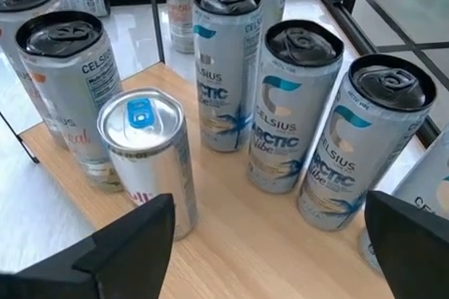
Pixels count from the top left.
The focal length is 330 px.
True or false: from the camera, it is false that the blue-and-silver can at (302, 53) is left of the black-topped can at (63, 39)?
True.
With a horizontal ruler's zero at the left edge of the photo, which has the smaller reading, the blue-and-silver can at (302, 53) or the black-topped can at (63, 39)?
The black-topped can.
